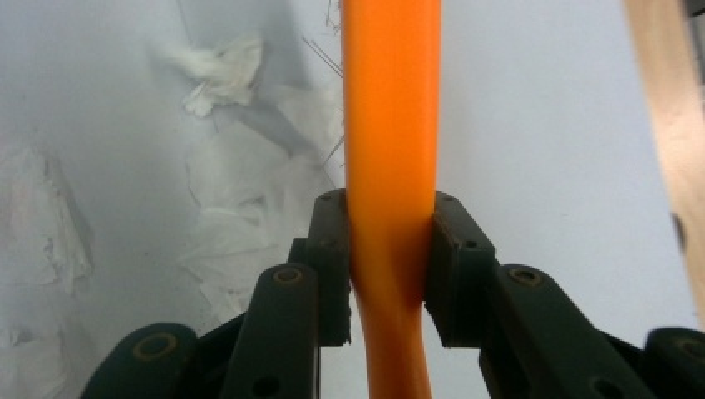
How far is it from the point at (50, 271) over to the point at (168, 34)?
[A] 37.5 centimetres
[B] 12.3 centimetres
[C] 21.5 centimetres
B
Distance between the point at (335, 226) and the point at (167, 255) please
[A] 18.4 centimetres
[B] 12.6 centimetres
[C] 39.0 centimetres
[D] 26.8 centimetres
B
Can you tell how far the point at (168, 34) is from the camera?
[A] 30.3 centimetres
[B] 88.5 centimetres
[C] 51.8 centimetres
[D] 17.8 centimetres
D
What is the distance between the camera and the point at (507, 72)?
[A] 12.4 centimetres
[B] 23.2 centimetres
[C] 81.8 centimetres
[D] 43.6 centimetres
B
